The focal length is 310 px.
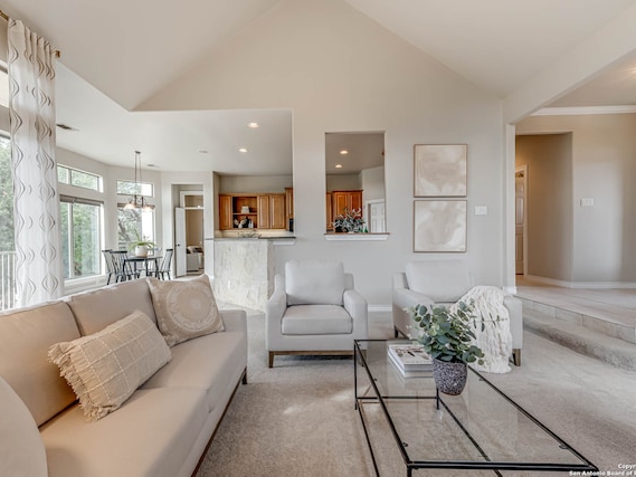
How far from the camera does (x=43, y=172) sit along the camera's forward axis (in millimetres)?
2585

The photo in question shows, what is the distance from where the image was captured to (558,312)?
3380mm

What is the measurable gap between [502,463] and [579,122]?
5329 millimetres

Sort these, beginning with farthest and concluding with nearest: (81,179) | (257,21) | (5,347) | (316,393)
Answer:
(81,179) → (257,21) → (316,393) → (5,347)

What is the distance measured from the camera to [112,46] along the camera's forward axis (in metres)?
3.07

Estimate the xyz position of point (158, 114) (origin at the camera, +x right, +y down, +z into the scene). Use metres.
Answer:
(-2.25, -1.74, 4.20)

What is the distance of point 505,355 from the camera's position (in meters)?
2.46

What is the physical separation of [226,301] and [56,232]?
98.7 inches

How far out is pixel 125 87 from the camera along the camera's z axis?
12.1 feet

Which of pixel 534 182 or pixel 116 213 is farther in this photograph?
pixel 116 213

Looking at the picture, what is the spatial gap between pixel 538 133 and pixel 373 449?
5.09m

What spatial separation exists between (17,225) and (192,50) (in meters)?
2.80

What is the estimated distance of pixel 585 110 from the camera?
451cm

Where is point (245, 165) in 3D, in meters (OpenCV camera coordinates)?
(-1.77, -1.75, 7.31)

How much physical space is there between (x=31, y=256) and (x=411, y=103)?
4613mm

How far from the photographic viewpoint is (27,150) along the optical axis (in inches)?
98.0

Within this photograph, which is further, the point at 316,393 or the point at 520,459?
the point at 316,393

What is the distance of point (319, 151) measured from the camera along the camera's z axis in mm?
4238

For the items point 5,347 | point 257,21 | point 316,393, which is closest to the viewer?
point 5,347

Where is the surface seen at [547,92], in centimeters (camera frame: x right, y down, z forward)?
(260, -166, 357)

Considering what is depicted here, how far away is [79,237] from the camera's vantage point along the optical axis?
6.16 m

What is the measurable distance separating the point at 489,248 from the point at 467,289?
168 centimetres

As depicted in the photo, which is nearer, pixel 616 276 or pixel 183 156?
pixel 616 276
